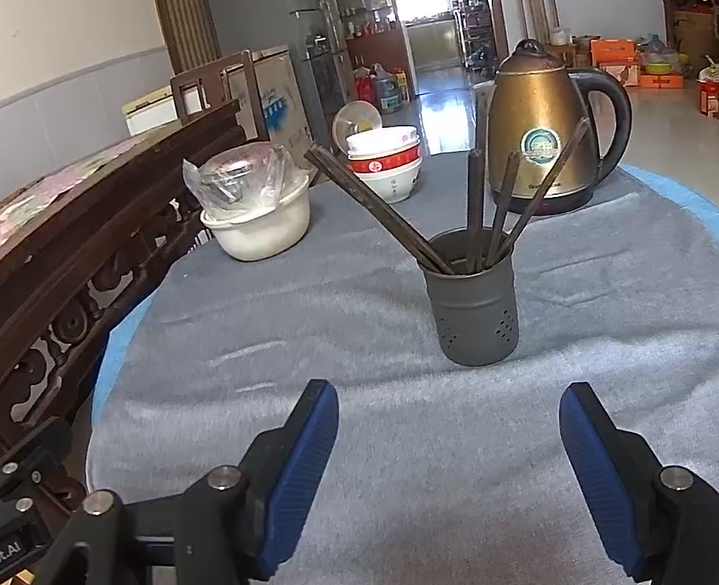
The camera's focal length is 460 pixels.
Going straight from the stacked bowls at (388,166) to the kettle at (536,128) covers 23.8 cm.
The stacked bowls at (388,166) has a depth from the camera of 68.0 cm.
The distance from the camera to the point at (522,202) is 58.7 cm.
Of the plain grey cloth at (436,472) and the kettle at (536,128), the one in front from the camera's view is the plain grey cloth.
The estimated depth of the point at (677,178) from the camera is 180.5 cm.
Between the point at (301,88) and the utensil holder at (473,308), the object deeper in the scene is the point at (301,88).
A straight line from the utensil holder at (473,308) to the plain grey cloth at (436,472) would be 13.2 cm long.
